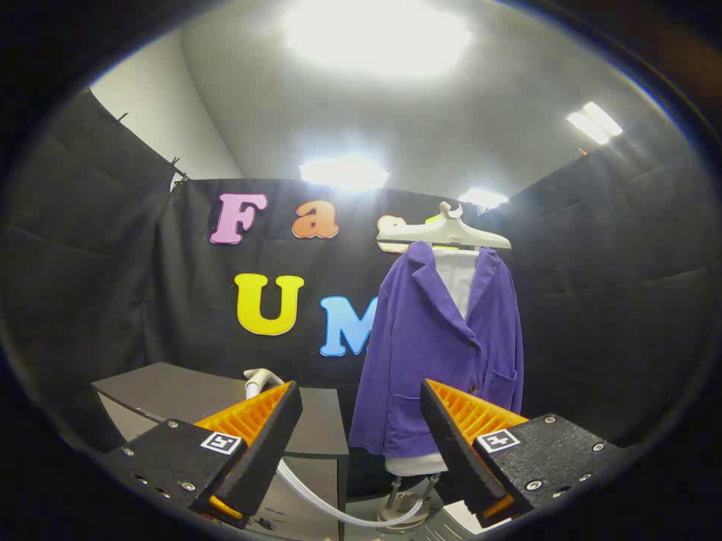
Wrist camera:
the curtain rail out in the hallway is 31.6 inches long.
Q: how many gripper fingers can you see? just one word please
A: two
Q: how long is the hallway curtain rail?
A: the hallway curtain rail is 31.6 inches long.
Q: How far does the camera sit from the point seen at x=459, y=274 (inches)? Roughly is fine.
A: 22
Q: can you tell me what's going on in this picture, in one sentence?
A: a gripper with two orange and black fingers faces a purple jacket on a white hanger, with grey cabinets, a white hose and colourful letters on a black cloth backdrop.
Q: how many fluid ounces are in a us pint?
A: there are 16 us fluid ounces in a us pint.
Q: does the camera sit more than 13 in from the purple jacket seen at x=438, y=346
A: Yes.
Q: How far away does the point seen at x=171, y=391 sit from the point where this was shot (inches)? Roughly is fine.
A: 14
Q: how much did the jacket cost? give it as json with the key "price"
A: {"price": "can't tell from the photo"}
